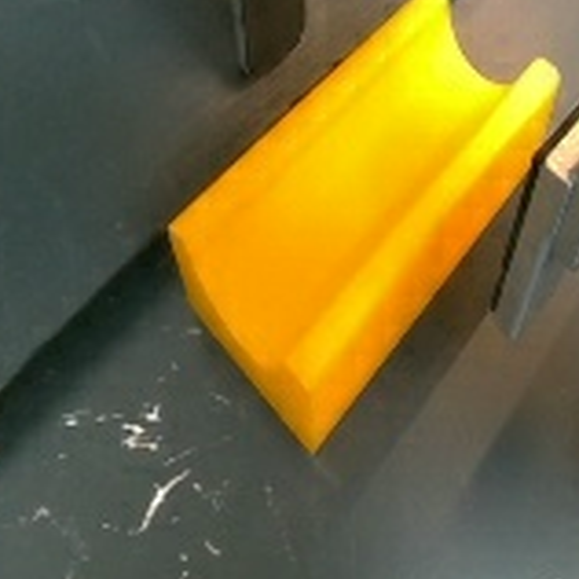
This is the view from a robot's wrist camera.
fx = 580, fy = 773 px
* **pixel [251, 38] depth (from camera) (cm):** 16
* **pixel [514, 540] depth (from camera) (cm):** 13
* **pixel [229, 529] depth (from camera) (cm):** 13
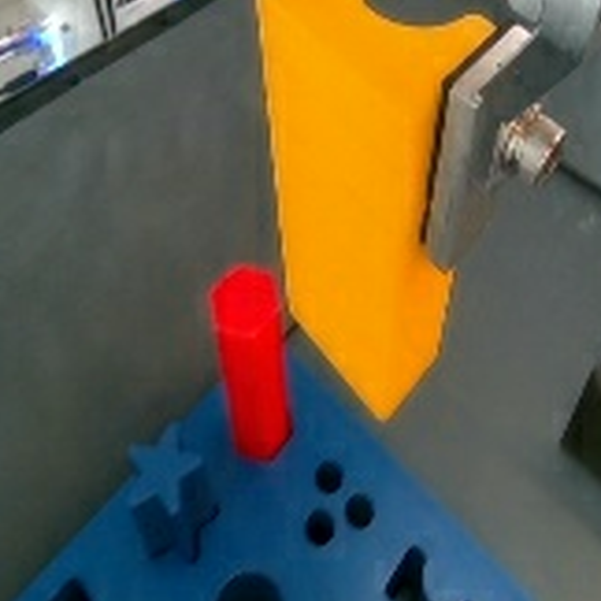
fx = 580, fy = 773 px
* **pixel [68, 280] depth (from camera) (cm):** 41
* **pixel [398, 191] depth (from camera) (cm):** 12
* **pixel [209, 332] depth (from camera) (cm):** 46
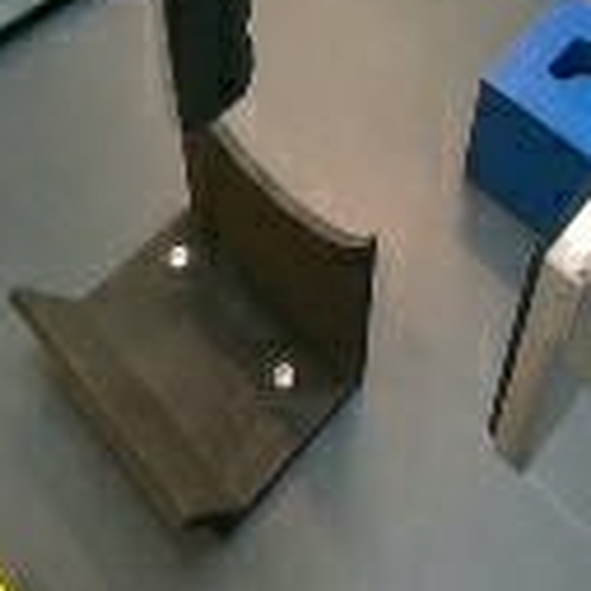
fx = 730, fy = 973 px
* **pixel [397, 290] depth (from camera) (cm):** 37
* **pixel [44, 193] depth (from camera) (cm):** 40
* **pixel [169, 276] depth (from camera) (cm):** 36
